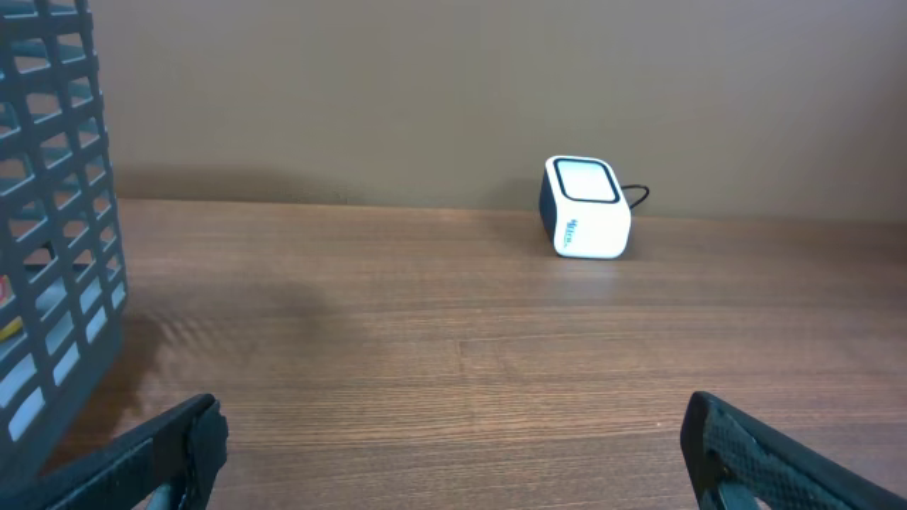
[request] To be at the basket at (61, 248), must the small white box at (584, 207) go farther from the camera or closer to it? Return JSON.
[reply] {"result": "closer"}
[request] Where is the small white box at (584, 207) relative to the basket at (61, 248) in the image, left or right? Return JSON.
[reply] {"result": "right"}
[request] With fingers that open to 200 millimetres, is the small white box at (584, 207) narrow enough for the gripper to close around it? Return JSON.
[reply] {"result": true}
